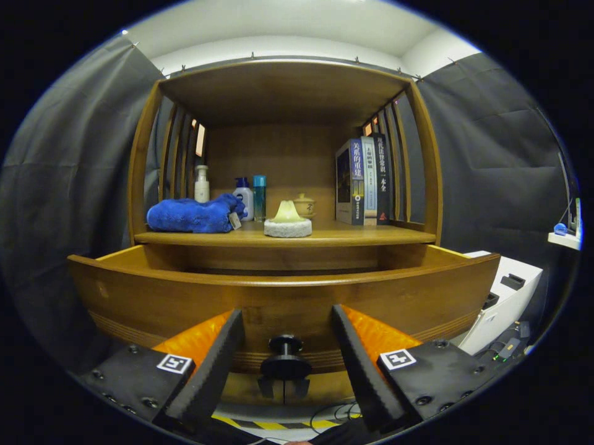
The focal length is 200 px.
Does the camera see the wooden drawer seen at (281,296) from a shorter distance than the small lidded jar seen at (304,204)? (yes/no)
Answer: Yes
Quick one: the spot at (324,203) nearer the lens than the white pump bottle seen at (202,183)? (yes/no)
Answer: No
Please tell me the depth of the blue folded towel seen at (193,214) as seen from the camera. Report lengths in cm. Digits only.
Answer: 32.0
